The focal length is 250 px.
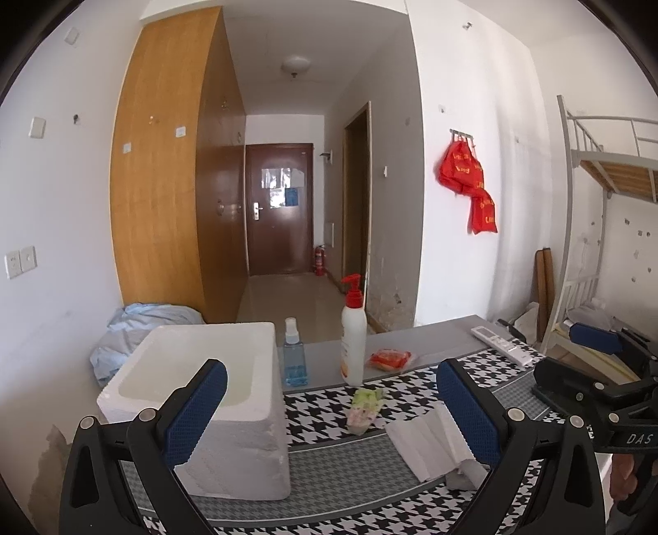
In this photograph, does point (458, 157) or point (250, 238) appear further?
point (250, 238)

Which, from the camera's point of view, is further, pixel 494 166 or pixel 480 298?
pixel 480 298

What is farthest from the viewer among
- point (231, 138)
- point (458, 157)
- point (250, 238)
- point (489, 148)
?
point (250, 238)

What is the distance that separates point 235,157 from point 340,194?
1.313 metres

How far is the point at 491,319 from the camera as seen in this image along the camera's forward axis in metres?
1.763

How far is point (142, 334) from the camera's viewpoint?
0.982 metres

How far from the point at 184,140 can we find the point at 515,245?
2369 mm

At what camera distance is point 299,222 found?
374.8 centimetres

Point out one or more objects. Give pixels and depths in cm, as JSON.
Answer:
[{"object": "orange soft packet", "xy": [389, 359], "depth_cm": 47.4}, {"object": "blue spray bottle", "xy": [294, 356], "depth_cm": 41.9}, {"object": "white foam box", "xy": [241, 446], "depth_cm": 17.2}, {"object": "folded white cloth", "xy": [432, 440], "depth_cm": 29.3}, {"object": "white remote", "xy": [500, 344], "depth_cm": 49.6}]

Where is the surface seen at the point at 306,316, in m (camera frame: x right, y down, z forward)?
(-0.242, 0.298, 2.468)

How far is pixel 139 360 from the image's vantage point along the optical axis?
0.712 feet

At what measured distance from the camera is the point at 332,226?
10.975ft

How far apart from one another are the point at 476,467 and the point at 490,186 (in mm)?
1756

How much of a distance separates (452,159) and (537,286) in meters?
1.519

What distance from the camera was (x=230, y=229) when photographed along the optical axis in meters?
2.284

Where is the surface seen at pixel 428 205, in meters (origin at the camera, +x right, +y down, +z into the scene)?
(0.566, -0.468, 1.342)

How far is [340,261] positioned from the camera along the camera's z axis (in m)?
3.123

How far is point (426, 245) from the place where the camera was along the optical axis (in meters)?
1.414
